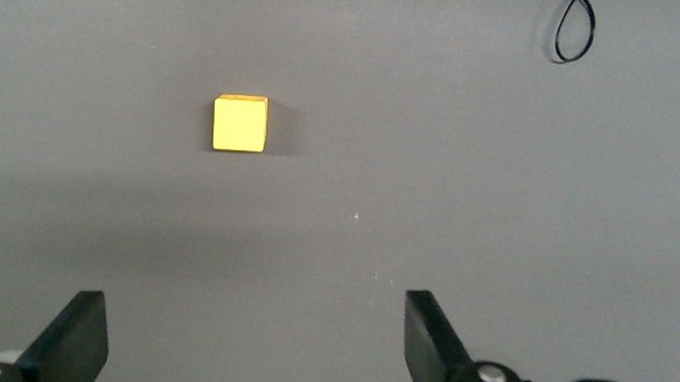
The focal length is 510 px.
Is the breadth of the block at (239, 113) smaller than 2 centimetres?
No.
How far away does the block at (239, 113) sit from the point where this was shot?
49.9 centimetres.
